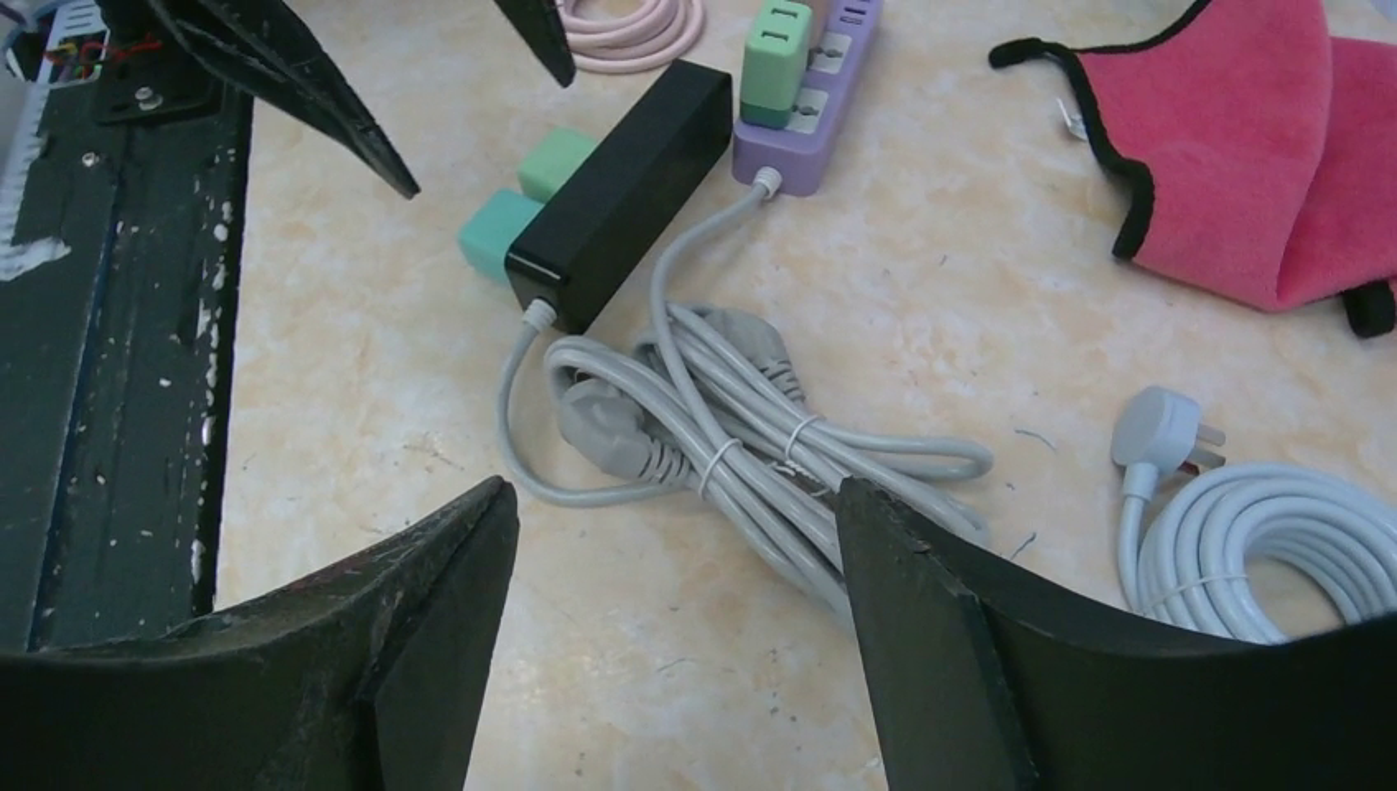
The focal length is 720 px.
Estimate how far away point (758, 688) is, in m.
0.27
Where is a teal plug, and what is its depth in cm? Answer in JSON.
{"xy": [491, 229], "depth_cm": 35.0}
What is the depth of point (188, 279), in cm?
37.5
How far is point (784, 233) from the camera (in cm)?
37.7
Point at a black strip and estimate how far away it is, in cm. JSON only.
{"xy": [1020, 50], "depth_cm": 42.9}
